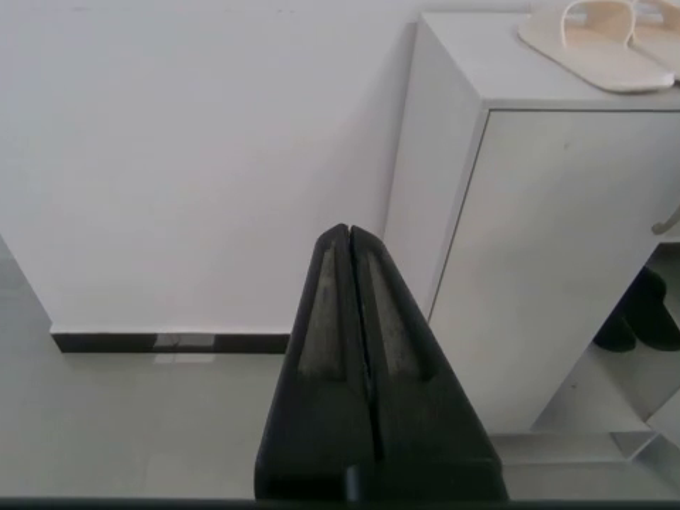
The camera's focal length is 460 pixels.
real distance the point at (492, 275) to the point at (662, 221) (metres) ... 0.176
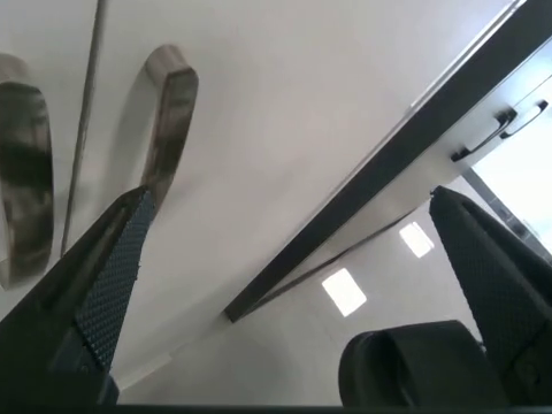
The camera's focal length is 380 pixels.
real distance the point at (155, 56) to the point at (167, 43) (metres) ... 0.006
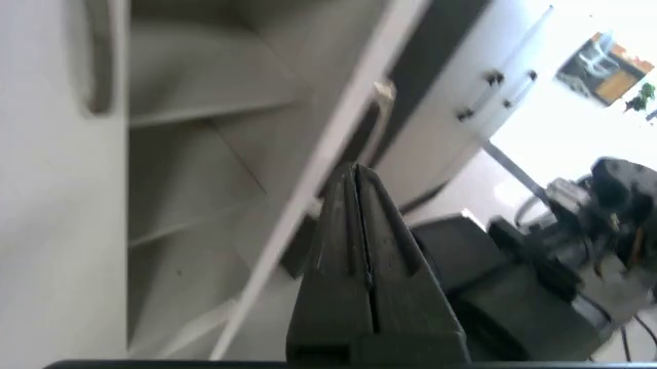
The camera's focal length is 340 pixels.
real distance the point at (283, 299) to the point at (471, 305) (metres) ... 0.864
